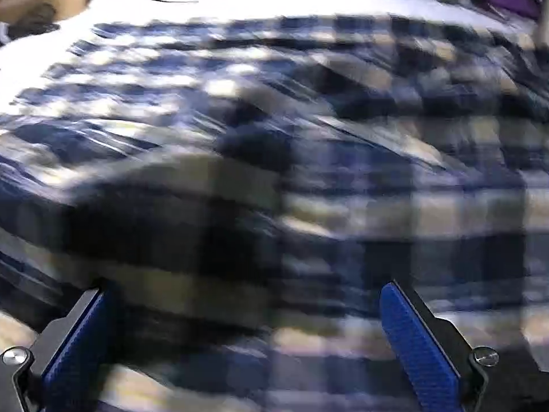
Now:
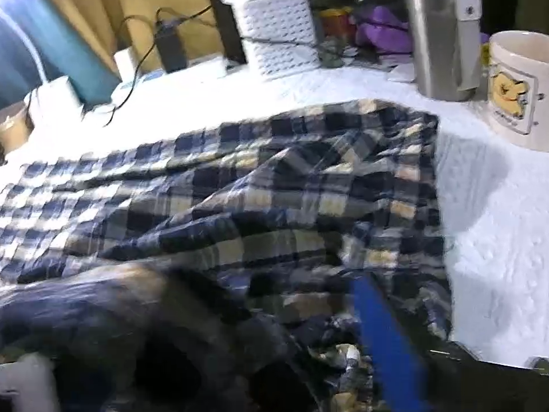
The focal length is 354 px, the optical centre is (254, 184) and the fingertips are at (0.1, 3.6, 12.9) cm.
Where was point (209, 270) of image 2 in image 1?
[465, 145]
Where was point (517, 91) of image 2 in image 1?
out of view
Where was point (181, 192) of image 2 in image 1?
[378, 63]
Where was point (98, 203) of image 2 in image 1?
[244, 62]
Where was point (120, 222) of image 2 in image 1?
[311, 79]
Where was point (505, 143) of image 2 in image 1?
out of view
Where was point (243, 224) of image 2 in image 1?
[506, 103]
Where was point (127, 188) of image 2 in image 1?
[281, 53]
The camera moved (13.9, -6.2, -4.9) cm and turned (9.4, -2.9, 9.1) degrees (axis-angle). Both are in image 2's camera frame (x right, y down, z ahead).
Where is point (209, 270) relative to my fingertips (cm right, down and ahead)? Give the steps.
Match in image 1: (465, 145)
Lens distortion: too large to triangulate
Estimated depth ≈ 20.0 cm
Right of the camera ≈ -2.6 cm
Down from the camera ≈ 5.0 cm
From the fingertips = (right, down, depth) - fingertips = (-2.6, 5.0, 20.0) - (0.1, 3.6, 12.9) = (-2.7, 1.4, 7.1) cm
Between the fingers? no
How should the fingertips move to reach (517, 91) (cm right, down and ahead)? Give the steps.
Match in image 1: out of view, so can't triangulate
Estimated depth ≈ 22.2 cm
Right of the camera ≈ 21.4 cm
Down from the camera ≈ -7.5 cm
From the fingertips = (right, down, depth) - fingertips = (21.4, -7.5, 22.2) - (0.1, 3.6, 12.9) = (21.3, -11.1, 9.3) cm
Between the fingers? no
